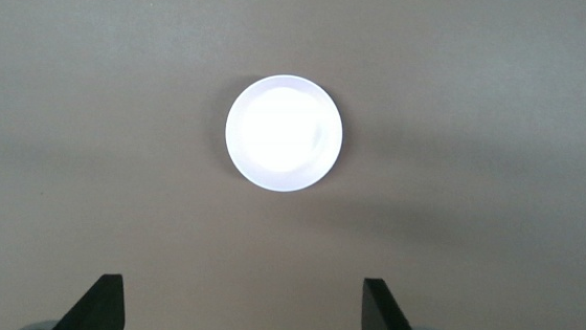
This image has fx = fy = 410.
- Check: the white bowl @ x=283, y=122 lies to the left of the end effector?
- no
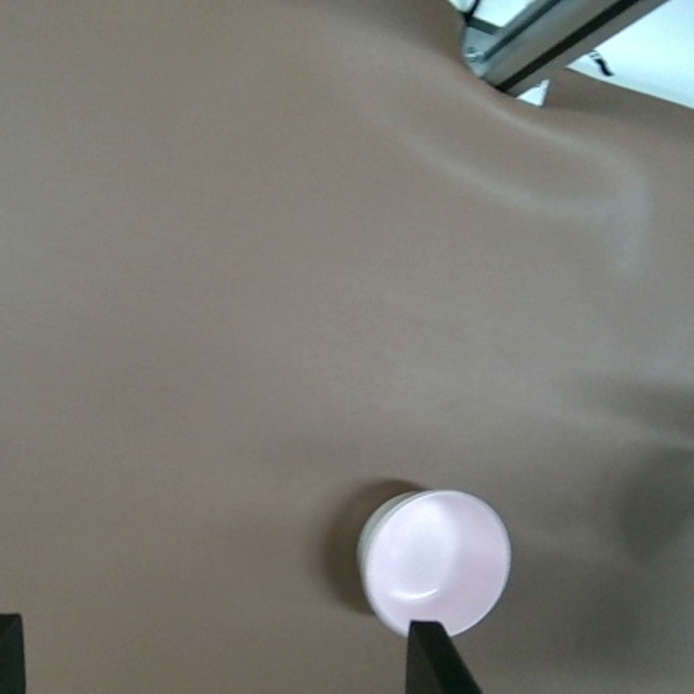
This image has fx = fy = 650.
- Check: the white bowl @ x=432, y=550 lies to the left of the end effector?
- no
